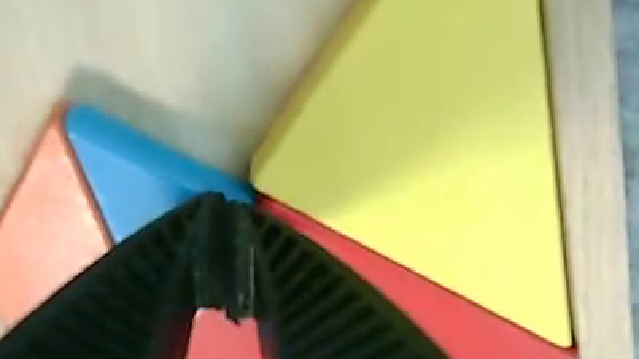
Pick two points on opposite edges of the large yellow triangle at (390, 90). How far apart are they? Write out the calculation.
Physical size ≈ 4.0 cm
Endpoints: (292, 100), (547, 76)
Size in the image = √((547 - 292)² + (100 - 76)²) = 256 px
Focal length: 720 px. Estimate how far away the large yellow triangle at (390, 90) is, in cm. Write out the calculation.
Depth = focal length · physical size / size in the image = 720 · 4.0 / 256 = 11.2 cm
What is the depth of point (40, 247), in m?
0.122
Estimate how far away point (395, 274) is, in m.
0.125
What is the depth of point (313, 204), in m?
0.119
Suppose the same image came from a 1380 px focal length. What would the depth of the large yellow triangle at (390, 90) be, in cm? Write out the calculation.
Depth = focal length · physical size / size in the image = 1380 · 4.0 / 256 = 21.6 cm
